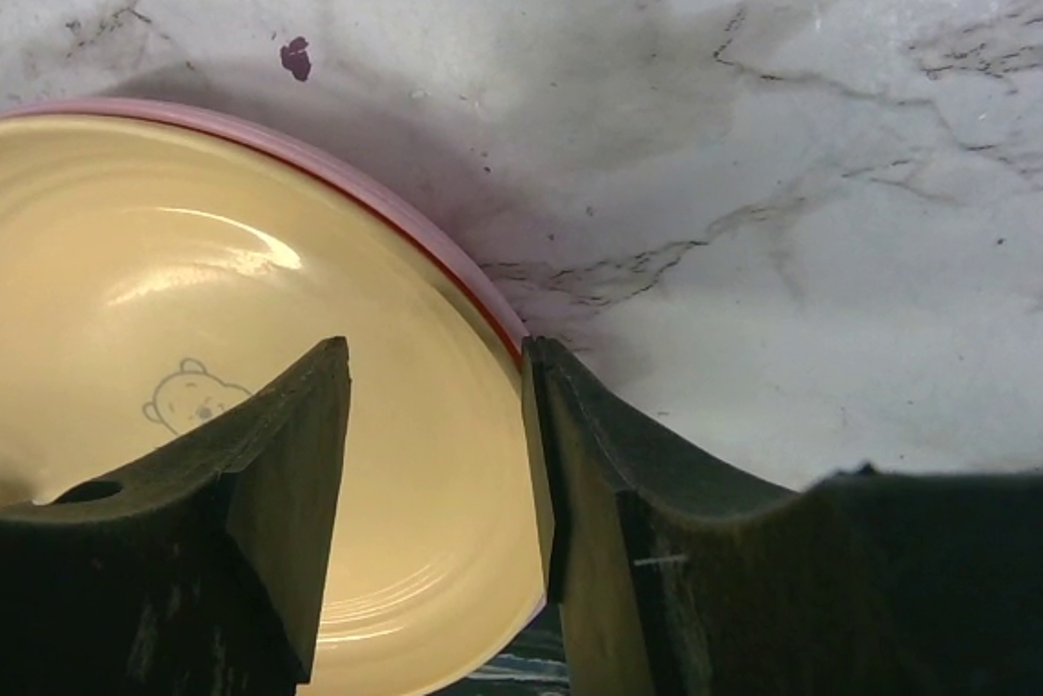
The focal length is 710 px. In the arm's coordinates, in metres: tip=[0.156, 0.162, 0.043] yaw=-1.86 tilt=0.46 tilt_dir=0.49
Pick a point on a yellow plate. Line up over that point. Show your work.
Yellow plate: pixel (95, 278)
Where the gripper would land: (460, 323)
Error right in the picture ≈ -0.103 m
Error up in the picture ≈ -0.006 m (measured in the arm's xy plane; from this camera angle, the point appears above the landing spot)
Picture right, in the arm's axes = (cos(yaw), sin(yaw)) = (cos(-1.86), sin(-1.86)) = (-0.285, -0.958)
Picture up, in the arm's axes = (-sin(yaw), cos(yaw)) = (0.958, -0.285)
Move = error right × picture right + error up × picture up = -0.103 × (-0.285, -0.958) + (-0.006) × (0.958, -0.285) = (0.024, 0.100) m
Target = tip + move = (0.156, 0.162) + (0.024, 0.100) = (0.180, 0.262) m
Length of the move = √(0.024² + 0.100²) = 0.103 m
Lined up before the move (within 0.02 m)? 0.103 ≥ 0.02, so no
